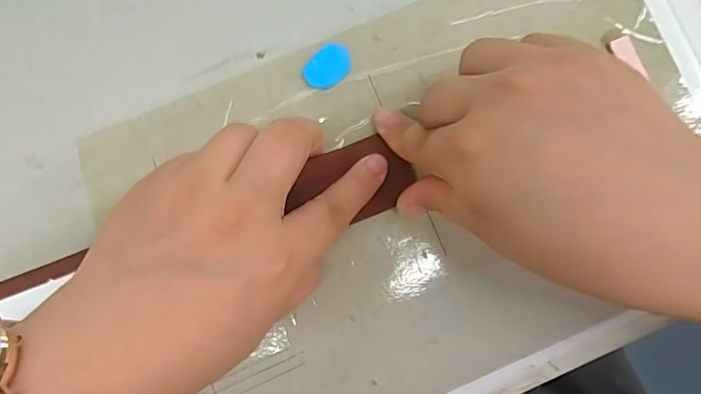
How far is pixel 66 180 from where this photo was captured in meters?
0.232

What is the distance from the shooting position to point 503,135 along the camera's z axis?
0.545 ft

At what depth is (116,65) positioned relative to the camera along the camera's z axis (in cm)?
24.3

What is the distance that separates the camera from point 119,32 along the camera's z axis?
9.65 inches

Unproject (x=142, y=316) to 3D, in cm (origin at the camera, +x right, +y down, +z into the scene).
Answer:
(-7.2, 4.1, 16.4)

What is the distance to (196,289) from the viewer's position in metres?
0.169

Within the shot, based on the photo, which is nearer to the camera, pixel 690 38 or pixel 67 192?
pixel 67 192

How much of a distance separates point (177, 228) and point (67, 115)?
11.3cm

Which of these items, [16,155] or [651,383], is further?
[651,383]

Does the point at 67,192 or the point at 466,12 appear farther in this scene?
the point at 466,12

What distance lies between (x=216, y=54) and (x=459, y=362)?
19.0cm

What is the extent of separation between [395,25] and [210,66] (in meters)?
0.094

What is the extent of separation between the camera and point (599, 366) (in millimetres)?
355

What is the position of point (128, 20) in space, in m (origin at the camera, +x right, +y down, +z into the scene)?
(-0.111, -0.088, 0.246)

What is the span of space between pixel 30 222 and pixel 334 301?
0.152 meters

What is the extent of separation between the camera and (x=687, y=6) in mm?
266

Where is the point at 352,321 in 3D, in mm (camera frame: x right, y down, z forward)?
(0, 60, 234)

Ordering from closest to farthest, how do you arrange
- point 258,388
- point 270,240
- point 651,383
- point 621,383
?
point 270,240 < point 258,388 < point 621,383 < point 651,383

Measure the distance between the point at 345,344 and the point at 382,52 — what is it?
144 millimetres

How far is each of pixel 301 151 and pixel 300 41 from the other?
3.15 inches

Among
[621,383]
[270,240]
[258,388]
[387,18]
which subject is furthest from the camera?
[621,383]

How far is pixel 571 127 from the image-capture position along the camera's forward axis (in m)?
0.162

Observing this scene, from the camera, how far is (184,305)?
167 mm
